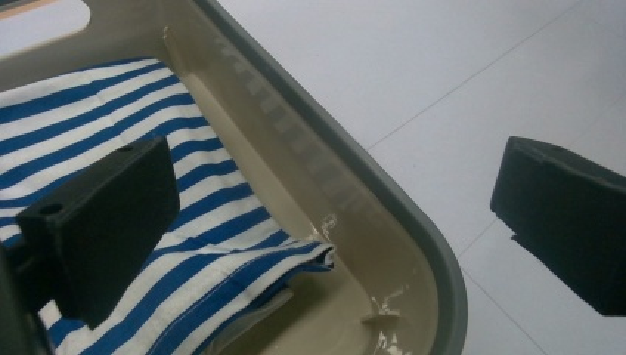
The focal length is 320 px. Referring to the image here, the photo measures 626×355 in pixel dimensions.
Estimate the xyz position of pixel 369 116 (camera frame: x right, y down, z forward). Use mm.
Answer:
(44, -48, 248)

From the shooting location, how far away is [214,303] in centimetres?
12.9

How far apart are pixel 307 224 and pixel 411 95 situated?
0.461ft

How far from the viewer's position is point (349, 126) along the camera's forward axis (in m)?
0.24

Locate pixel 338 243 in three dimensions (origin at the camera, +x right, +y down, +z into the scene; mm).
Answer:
(15, 37, 183)

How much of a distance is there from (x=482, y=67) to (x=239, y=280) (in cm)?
27.1

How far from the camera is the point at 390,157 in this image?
230 millimetres

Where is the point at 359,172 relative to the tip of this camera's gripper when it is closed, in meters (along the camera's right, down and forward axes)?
(0.014, 0.002, 0.019)

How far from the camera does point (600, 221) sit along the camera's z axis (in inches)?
2.45

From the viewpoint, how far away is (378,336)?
0.558ft

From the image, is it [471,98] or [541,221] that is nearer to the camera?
[541,221]

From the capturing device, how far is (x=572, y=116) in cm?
25.8

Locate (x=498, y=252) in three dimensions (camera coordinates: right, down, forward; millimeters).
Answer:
(116, 47, 200)

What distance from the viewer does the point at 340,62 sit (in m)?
0.28

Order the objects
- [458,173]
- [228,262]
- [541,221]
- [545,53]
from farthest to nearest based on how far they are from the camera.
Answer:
[545,53], [458,173], [228,262], [541,221]

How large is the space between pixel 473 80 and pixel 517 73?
4.4 cm

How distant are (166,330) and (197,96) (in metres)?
0.17

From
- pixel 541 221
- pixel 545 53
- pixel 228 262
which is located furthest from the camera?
pixel 545 53

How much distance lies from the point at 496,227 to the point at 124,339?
213 millimetres

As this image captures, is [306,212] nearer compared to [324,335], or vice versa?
[324,335]

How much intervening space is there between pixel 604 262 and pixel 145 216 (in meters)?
0.10

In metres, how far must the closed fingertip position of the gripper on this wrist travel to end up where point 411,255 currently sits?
0.05

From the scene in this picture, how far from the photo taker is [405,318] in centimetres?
13.3

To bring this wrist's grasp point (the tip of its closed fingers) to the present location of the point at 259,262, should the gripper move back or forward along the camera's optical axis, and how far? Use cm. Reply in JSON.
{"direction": "forward", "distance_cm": 2.9}

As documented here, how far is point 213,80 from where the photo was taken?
23.0cm

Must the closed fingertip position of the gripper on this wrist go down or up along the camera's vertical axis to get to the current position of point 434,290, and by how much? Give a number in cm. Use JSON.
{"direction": "down", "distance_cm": 4.3}
